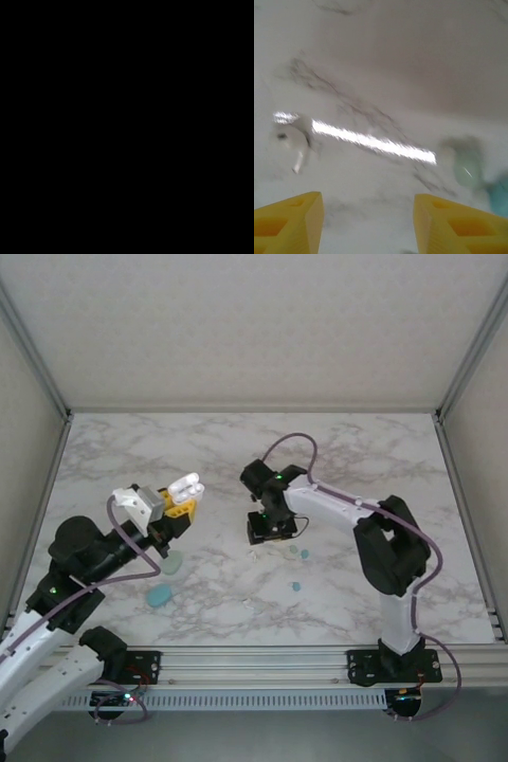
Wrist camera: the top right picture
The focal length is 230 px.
Hey, is the hand aimed at the deeper teal earbud at 507,196 to within about 5 centimeters? Yes or no?
No
Must the end effector translate rightward to align with the pale teal earbud at 467,164? Yes or no?
Yes
distance left right from fingers to the white earbud at 293,141? Use centimeters.
Left by 4.5 centimeters
Ignoring left-right and up-down, how far ahead of the fingers along the gripper's pointing direction is the white earbud at 293,141? Use centimeters.
About 4.9 centimeters
Robot self-check: advance 6 centimeters in gripper direction; still short of the pale teal earbud at 467,164? Yes or no?
No
Still short of the deeper teal earbud at 507,196 after the jaws advance 5 centimeters straight ahead? Yes or no?
No
